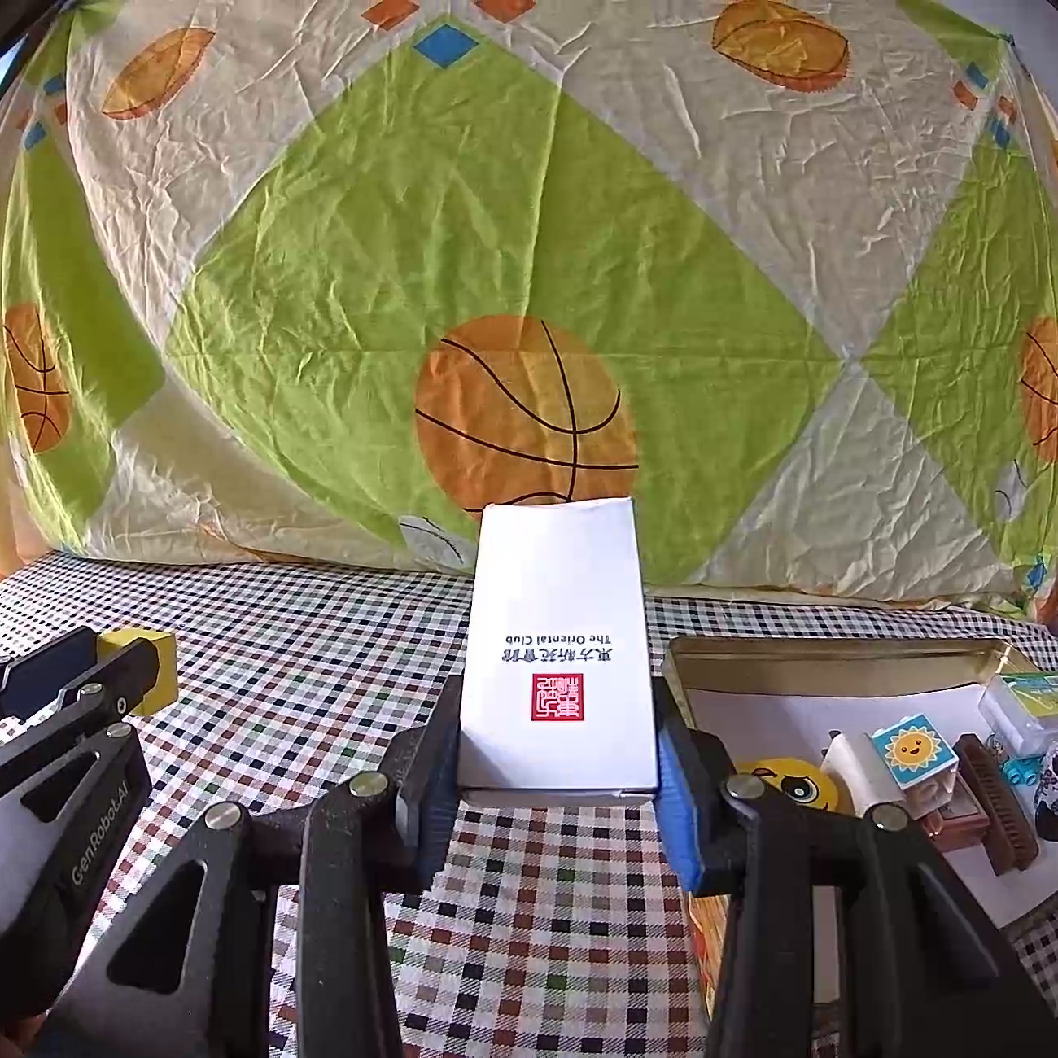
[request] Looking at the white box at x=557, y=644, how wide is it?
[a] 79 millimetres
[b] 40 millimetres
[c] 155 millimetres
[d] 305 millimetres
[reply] b
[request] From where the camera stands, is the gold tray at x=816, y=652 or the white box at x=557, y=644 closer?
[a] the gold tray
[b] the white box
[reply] b
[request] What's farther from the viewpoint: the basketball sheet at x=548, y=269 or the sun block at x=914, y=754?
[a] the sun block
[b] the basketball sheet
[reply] b
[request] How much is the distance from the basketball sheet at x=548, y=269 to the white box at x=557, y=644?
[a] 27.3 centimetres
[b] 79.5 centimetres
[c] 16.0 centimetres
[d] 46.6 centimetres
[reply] a
